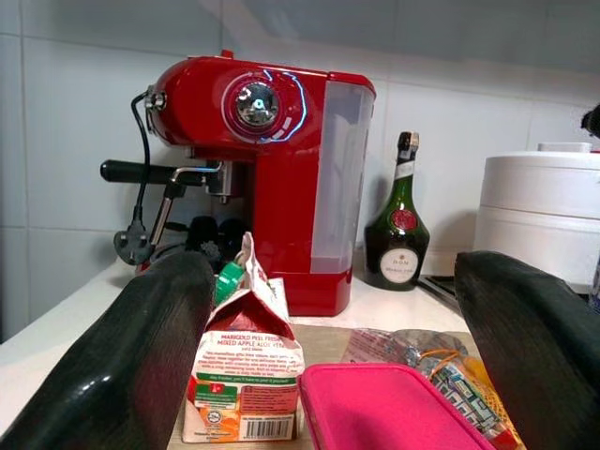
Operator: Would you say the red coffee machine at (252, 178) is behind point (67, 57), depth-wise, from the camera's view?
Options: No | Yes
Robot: No
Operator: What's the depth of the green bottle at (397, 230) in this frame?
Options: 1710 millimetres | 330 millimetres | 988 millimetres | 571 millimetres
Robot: 571 millimetres
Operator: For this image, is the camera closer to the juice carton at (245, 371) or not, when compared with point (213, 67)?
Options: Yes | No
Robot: Yes
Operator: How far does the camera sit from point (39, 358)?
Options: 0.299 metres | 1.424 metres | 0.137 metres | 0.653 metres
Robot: 0.299 metres
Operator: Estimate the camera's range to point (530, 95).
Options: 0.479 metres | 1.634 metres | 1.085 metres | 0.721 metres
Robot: 0.721 metres
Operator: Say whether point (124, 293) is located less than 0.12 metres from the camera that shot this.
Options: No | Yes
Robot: Yes
